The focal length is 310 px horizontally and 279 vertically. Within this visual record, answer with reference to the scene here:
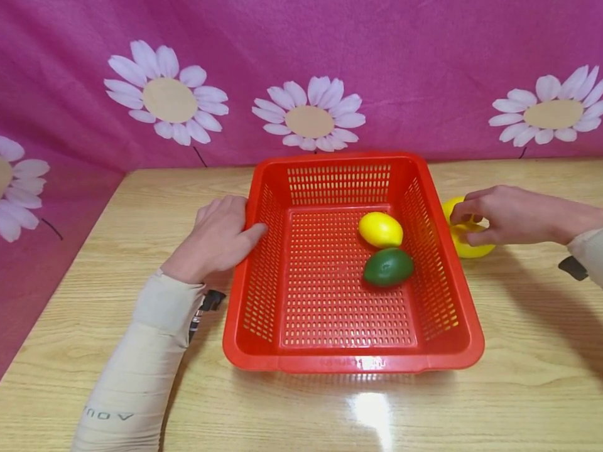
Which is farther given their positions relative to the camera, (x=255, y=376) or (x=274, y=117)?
(x=274, y=117)

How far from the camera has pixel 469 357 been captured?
299mm

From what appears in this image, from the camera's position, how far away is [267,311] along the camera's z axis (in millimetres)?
417

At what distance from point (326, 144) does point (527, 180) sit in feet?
1.258

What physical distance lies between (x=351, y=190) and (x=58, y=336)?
50.9 cm

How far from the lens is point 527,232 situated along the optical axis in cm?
34.3

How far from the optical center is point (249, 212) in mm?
440

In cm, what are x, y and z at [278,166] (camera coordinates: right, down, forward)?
(-3.6, -10.6, 50.1)

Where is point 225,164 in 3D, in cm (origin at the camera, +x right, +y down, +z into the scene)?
(-15.7, -14.3, 66.1)

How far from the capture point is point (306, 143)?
1.893ft

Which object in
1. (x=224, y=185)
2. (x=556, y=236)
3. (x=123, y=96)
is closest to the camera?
(x=556, y=236)

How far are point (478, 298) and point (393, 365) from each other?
212mm

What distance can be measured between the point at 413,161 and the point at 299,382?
0.381m

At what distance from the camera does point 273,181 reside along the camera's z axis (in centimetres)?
50.0

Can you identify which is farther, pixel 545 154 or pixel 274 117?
pixel 545 154

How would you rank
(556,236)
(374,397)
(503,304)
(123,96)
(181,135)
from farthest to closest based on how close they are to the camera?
(181,135), (123,96), (503,304), (374,397), (556,236)

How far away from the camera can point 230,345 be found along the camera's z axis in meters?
0.328

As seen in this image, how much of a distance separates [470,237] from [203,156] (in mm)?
504

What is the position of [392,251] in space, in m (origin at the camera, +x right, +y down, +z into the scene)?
(0.128, 0.040, 0.441)

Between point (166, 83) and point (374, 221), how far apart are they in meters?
0.396

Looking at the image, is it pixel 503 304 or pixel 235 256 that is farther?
pixel 503 304

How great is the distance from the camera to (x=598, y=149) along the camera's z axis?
0.546m

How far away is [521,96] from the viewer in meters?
0.474
